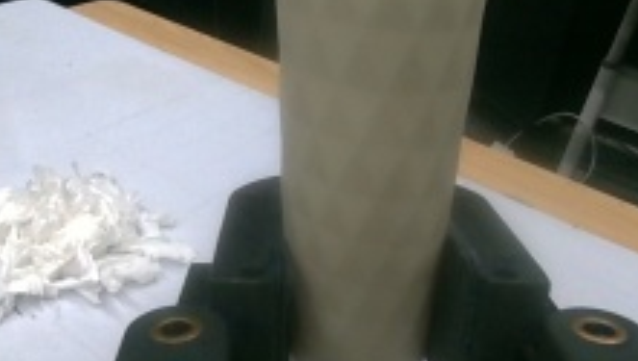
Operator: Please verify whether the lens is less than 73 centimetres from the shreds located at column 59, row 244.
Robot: yes
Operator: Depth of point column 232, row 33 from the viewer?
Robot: 159.6 centimetres
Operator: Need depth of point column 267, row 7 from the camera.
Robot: 152.4 centimetres
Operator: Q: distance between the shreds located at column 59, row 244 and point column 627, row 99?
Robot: 156.8 centimetres
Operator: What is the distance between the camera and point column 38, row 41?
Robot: 58.8 centimetres
